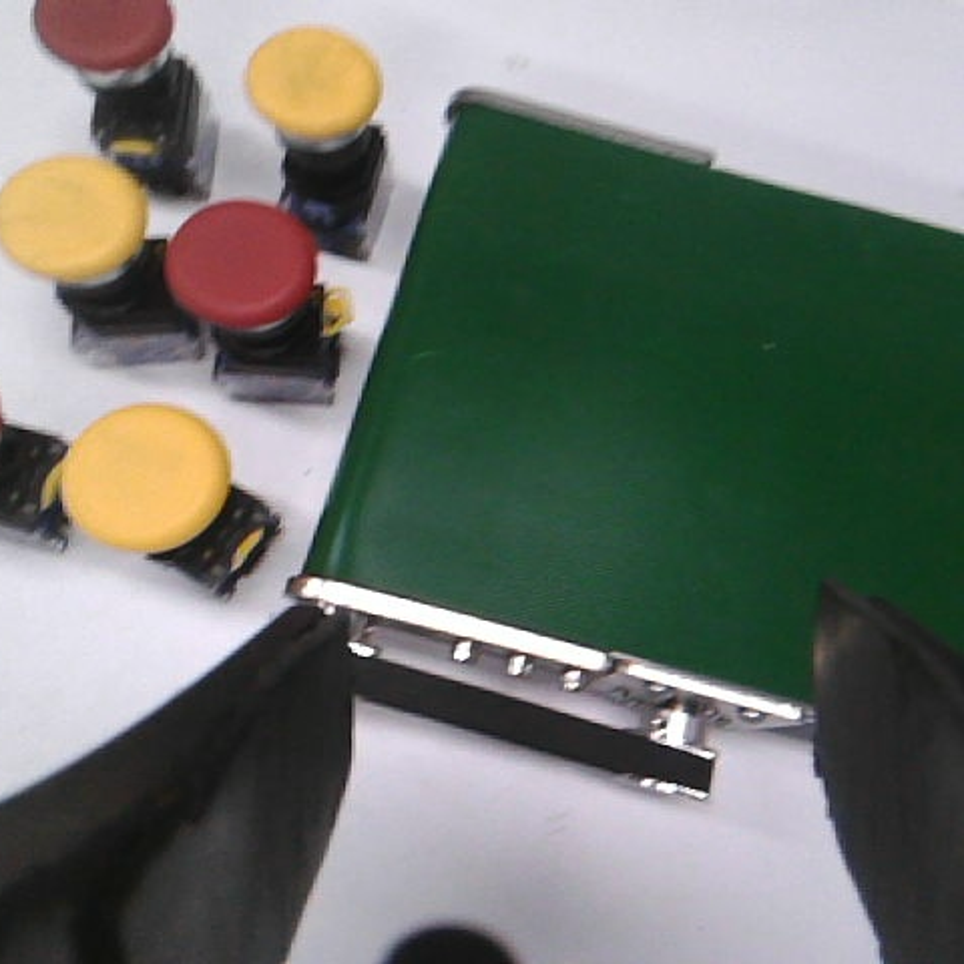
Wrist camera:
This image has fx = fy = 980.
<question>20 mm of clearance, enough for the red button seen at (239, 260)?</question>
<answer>no</answer>
